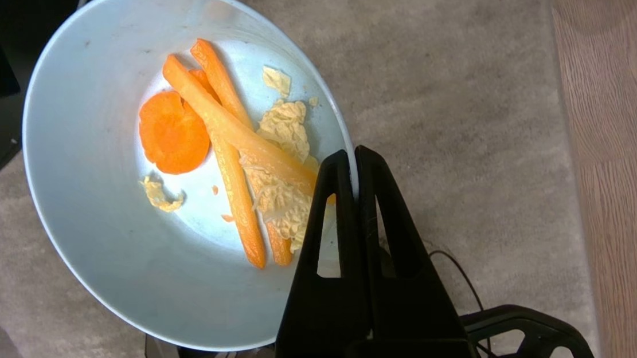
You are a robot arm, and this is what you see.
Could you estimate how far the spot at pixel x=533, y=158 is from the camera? roughly 73.8 centimeters
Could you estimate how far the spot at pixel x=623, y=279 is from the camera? roughly 80.0 centimeters
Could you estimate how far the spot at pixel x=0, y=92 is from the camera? roughly 34.5 centimeters
